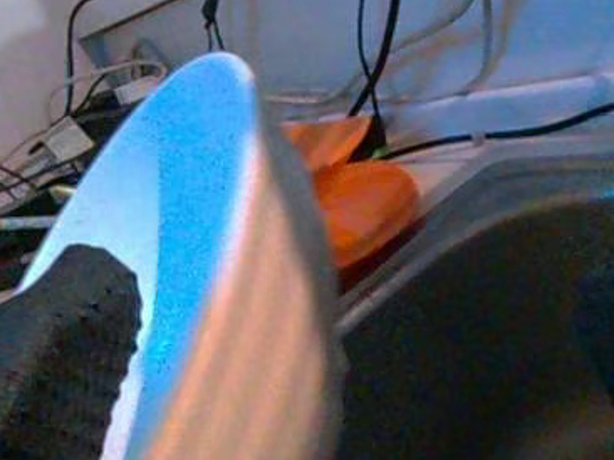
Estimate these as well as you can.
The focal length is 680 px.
The distance between the lens and the spot at pixel (17, 126) is 879 mm.
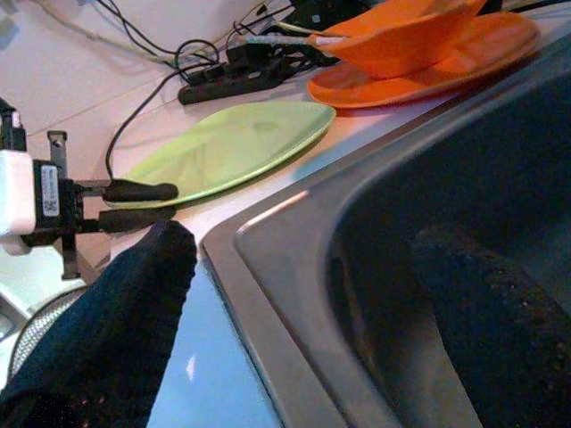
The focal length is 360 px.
The distance between the lens and the spot at pixel (508, 318) is 64 mm.
